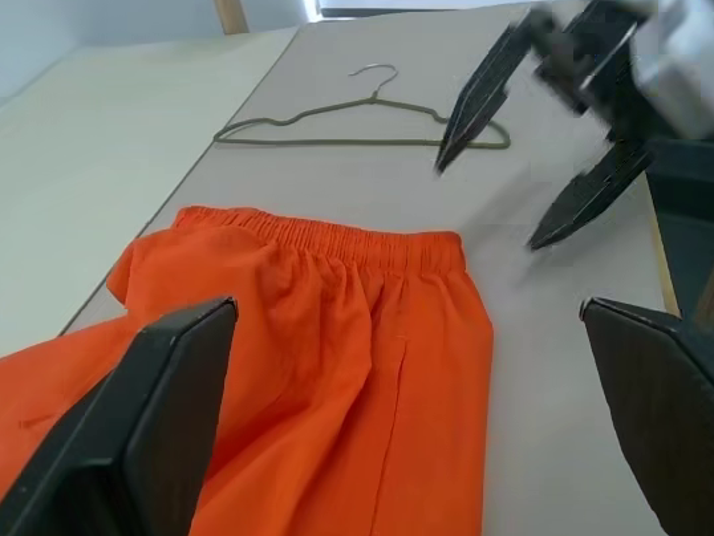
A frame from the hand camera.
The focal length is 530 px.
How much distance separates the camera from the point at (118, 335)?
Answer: roughly 31.2cm
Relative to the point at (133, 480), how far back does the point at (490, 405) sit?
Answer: roughly 19.0cm
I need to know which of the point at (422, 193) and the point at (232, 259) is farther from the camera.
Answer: the point at (422, 193)
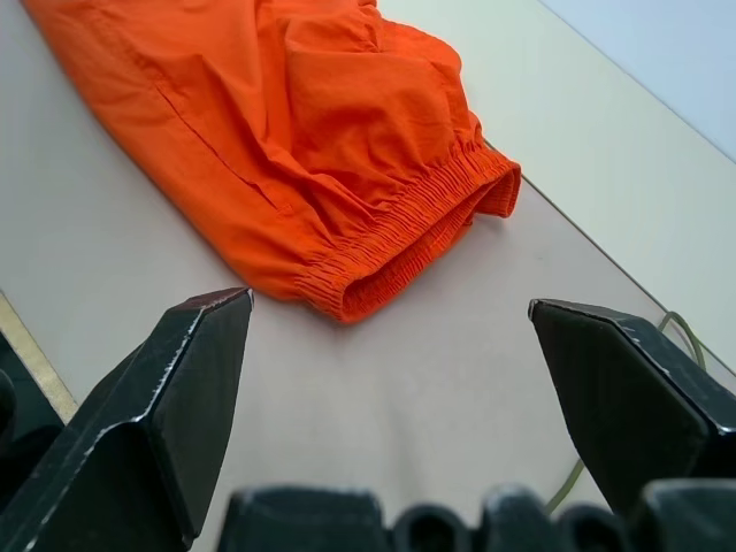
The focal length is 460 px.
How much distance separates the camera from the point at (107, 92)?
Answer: roughly 26.0cm
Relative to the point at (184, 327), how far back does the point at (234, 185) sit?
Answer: roughly 17.9cm
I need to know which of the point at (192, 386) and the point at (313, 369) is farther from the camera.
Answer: the point at (313, 369)
